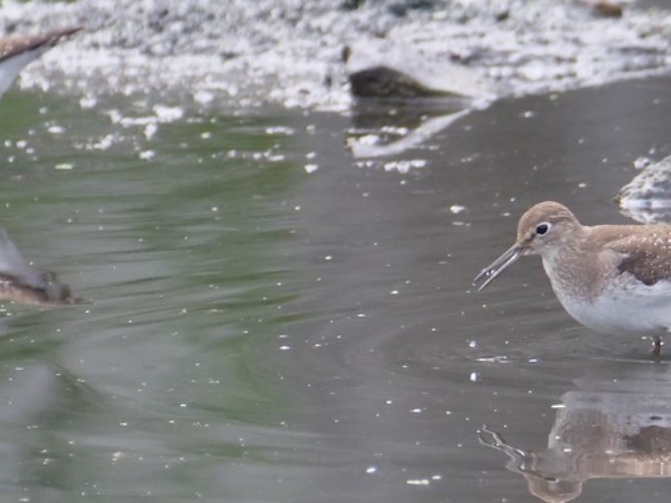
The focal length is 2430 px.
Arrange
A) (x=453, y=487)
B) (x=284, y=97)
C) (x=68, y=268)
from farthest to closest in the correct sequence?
(x=284, y=97) → (x=68, y=268) → (x=453, y=487)

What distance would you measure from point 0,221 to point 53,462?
417 centimetres

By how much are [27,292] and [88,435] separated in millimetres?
2256

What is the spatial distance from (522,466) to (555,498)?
0.33 metres

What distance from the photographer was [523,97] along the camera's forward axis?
48.1ft

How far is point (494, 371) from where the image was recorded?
921 centimetres

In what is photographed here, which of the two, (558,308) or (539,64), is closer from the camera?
(558,308)

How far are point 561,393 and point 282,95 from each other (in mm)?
6507

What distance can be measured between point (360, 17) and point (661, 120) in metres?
3.16

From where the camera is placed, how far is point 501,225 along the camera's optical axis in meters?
11.6

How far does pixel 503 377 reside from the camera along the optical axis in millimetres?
9118

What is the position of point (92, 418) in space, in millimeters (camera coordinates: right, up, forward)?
(-875, -603, 8805)

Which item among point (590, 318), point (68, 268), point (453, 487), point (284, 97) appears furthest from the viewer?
point (284, 97)

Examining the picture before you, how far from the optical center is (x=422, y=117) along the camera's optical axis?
14303 mm

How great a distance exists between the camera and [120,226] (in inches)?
470

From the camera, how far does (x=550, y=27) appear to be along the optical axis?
15996 millimetres

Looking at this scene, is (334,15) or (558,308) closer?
(558,308)

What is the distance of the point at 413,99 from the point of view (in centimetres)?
1469

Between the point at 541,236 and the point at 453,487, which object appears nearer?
the point at 453,487

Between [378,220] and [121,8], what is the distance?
19.3 ft

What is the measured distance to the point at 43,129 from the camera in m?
14.6

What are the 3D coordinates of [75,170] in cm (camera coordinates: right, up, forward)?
(-142, 44, 1338)

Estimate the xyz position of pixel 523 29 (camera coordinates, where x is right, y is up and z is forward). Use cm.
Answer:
(125, 147, 1605)
